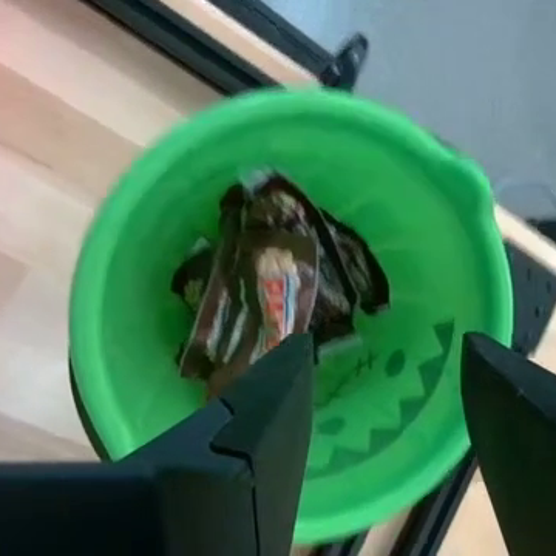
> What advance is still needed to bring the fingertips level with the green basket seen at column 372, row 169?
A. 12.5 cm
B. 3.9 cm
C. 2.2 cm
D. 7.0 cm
A. 12.5 cm
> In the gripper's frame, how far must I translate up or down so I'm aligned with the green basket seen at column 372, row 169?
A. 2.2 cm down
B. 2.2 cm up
B. 2.2 cm up
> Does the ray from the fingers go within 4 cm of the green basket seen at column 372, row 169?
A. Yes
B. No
A. Yes
